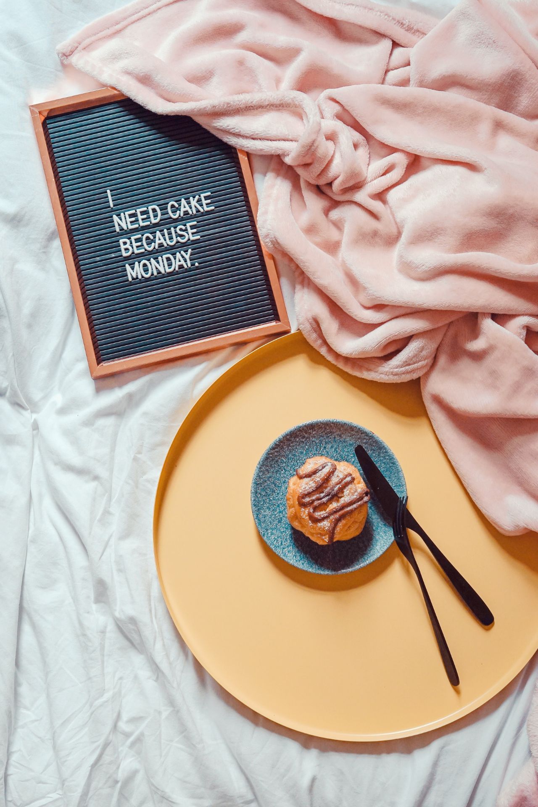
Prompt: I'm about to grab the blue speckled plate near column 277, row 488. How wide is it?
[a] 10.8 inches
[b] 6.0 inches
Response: b

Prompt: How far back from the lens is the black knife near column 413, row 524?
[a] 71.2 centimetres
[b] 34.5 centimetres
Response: a

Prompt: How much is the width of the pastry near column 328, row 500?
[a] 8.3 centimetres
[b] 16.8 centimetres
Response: a

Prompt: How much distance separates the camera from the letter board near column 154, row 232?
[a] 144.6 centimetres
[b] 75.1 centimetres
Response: b

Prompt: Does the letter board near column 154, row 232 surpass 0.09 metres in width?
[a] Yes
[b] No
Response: a

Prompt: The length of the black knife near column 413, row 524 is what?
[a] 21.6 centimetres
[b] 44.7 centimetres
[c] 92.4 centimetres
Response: a

